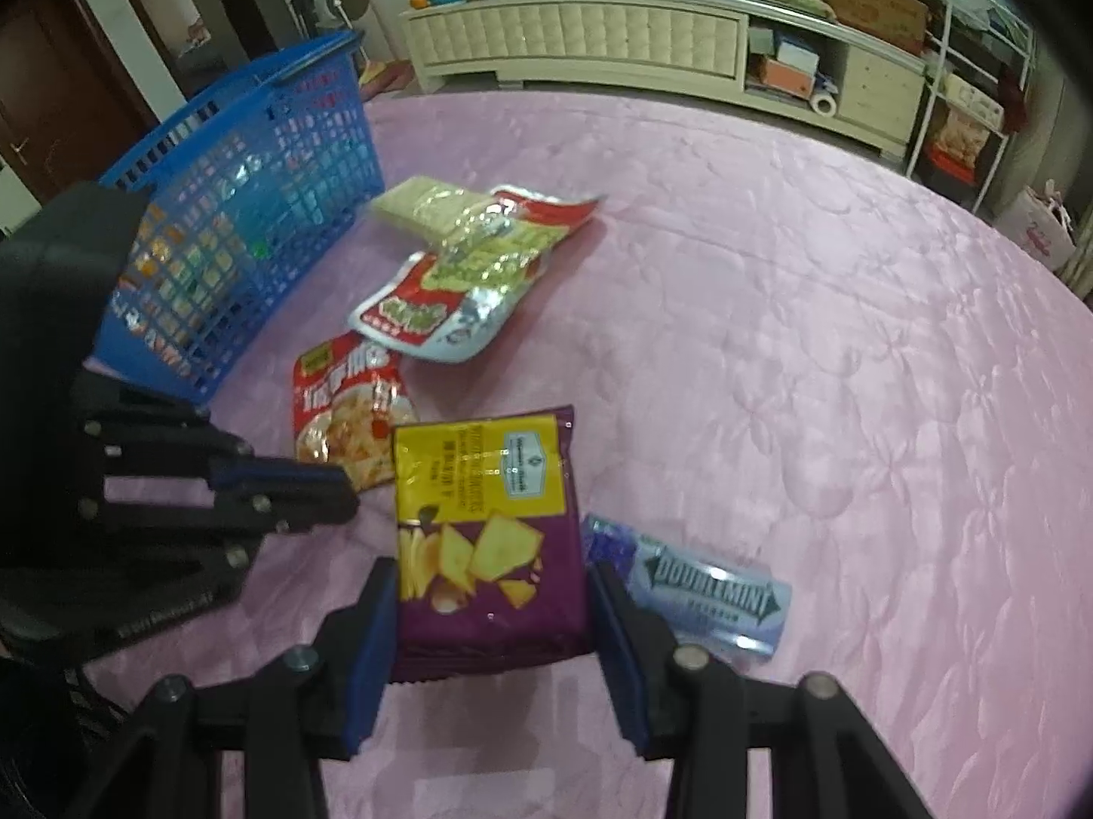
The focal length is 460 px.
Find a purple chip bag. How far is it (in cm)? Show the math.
Pixel: (485, 495)
Opposite edges: (399, 549), (579, 537)
Size in pixels = sqrt((579 - 399)^2 + (549 - 537)^2) = 180 px
Actual size ≈ 4.6 cm
Distance from the camera = focal length * actual size / size in pixels = 460 * 4.6 / 180 = 11.8 cm
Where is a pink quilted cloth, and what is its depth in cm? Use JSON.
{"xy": [812, 372], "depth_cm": 17.4}
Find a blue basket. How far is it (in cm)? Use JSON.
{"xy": [263, 168], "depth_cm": 19.0}
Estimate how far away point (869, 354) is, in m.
0.17
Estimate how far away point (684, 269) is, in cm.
21.1
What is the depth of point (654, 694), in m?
0.07
